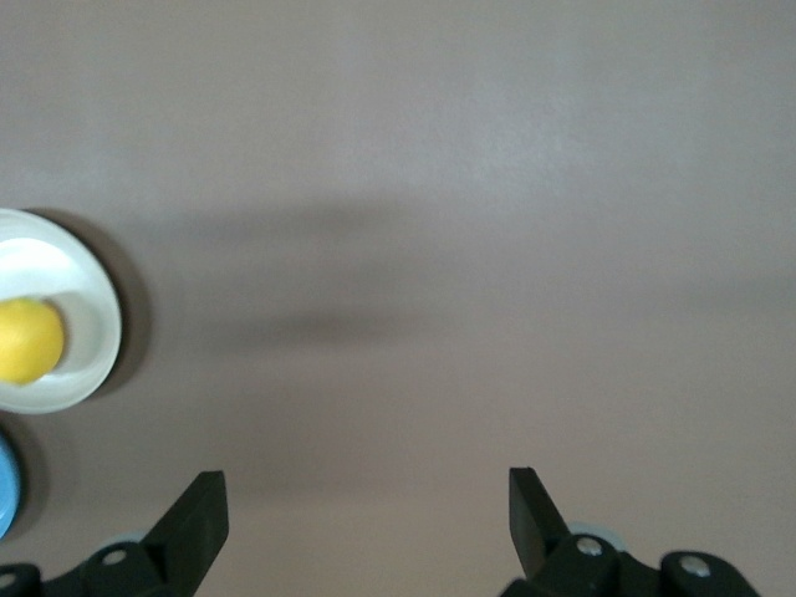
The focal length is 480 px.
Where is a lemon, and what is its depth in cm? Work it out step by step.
Pixel: (31, 326)
Endpoints: (32, 300), (32, 381)
Size in pixels = 381 − 300 = 81 px
Actual size ≈ 7.6 cm
Distance from the camera = focal length × actual size ÷ size in pixels = 480 × 7.6 ÷ 81 = 45.0 cm
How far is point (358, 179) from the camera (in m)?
0.431
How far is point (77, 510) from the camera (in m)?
0.526
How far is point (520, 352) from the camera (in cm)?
46.3
